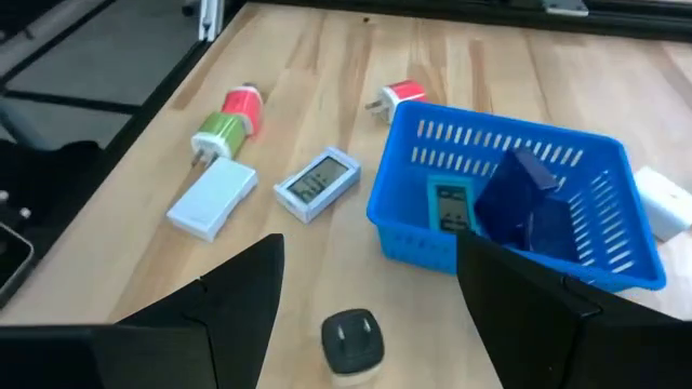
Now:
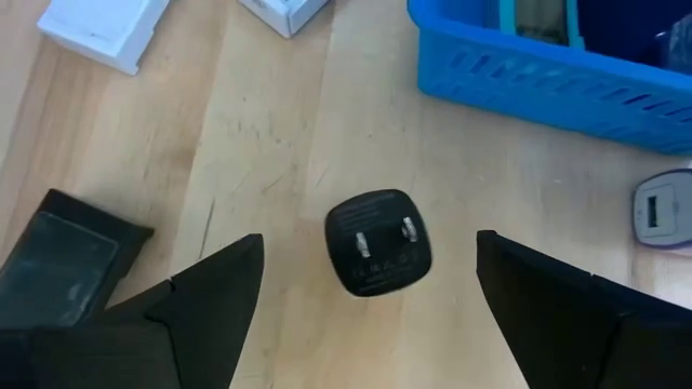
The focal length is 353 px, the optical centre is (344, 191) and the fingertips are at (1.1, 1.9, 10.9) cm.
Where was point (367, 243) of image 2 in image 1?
[342, 330]
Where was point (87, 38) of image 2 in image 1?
[191, 221]
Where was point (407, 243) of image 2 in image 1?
[369, 339]
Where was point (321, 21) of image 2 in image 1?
[325, 215]
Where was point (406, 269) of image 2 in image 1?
[369, 356]
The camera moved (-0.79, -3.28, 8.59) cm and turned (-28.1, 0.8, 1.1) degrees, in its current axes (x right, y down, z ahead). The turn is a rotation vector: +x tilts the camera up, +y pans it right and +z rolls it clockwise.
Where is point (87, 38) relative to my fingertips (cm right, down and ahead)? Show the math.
In image 1: (191, 221)
Lens distortion: small
Without the rotation = (191, 221) rotated by (28.1, -0.8, -1.1) degrees = (171, 42)
Shift in x = 171 - 87 = 84 px
Pixels from centre = 171 - 344 = -173 px
Depth = (focal length * move right - pixels from centre * move ahead) / shift = (353 * (-0.79) - (-173) * 8.59) / 84 = (-278.87 - (-1486.07)) / 84 = 1207.2 / 84 = 14.4 cm
Right of the camera: about -10.7 cm
Down from the camera: about -6.3 cm
Offset = (right, down, depth) - fingertips = (-10.7, -6.3, 14.4) - (1.1, 1.9, 10.9) = (-11.8, -8.2, 3.5) cm
Between the fingers? no
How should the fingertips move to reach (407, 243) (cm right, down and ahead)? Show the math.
In image 1: (369, 339)
Lens distortion: small
Without the rotation = (369, 339) rotated by (28.1, -0.8, -1.1) degrees = (363, 157)
Shift in y = 157 - 243 = -86 px
Pixels from centre = 157 - 191 = -34 px
Depth = (focal length * move down - pixels from centre * move ahead) / shift = (353 * (-3.28) - (-34) * 8.59) / (-86) = (-1157.84 - (-292.06)) / (-86) = -865.78 / (-86) = 10.1 cm
Right of the camera = (x - centre x) * depth / focal length = (407 - 344) * 10.1 / 353 = 1.8 cm
Down from the camera = (y - centre y) * depth / focal length = (243 - 191) * 10.1 / 353 = 1.5 cm
Offset = (right, down, depth) - fingertips = (1.8, 1.5, 10.1) - (1.1, 1.9, 10.9) = (0.7, -0.4, -0.8) cm
Between the fingers? yes
